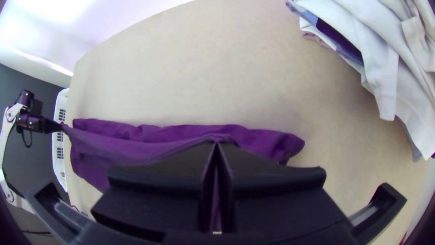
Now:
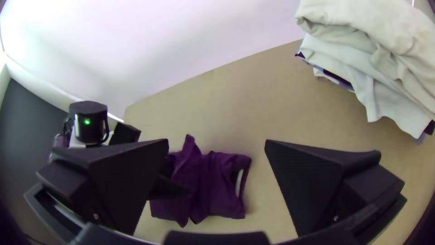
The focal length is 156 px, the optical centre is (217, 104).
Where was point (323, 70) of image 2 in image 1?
[316, 23]
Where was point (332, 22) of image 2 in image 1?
out of view
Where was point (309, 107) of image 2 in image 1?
[286, 72]
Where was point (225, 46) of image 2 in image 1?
out of view
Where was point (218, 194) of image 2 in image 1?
hidden
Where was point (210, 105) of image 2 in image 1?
[150, 55]
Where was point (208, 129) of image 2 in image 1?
[142, 86]
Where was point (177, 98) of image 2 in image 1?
[119, 47]
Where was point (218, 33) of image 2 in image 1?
out of view
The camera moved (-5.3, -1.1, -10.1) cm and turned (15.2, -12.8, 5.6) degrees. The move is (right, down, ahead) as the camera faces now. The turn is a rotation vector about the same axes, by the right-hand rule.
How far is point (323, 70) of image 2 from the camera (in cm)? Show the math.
Same point in image 1: (316, 23)
Lens distortion: too large to triangulate
Depth ≈ 23.4 cm
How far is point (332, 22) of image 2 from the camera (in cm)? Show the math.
Same point in image 1: out of view, so can't triangulate
Depth ≈ 13.6 cm
